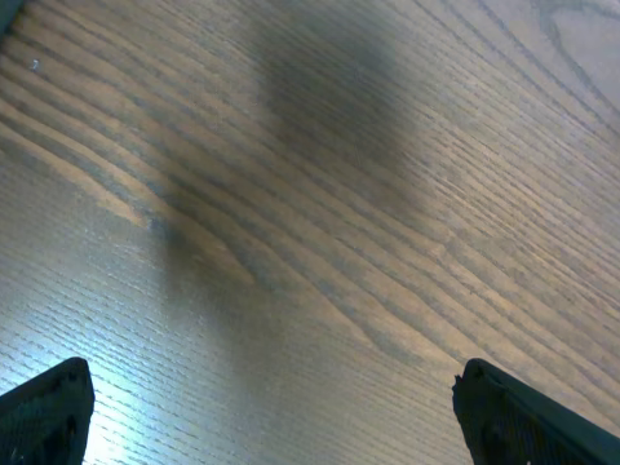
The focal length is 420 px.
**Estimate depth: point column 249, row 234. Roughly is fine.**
22 centimetres

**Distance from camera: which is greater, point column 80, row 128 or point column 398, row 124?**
point column 398, row 124

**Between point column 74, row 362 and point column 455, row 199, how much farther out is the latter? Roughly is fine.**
17 centimetres

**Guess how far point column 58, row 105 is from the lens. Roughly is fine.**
19 centimetres

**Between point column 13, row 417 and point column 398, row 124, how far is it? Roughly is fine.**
23 centimetres

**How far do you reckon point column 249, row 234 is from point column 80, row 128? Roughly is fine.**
10 centimetres

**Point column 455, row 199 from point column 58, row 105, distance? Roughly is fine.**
22 centimetres

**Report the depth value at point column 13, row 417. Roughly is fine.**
6 centimetres

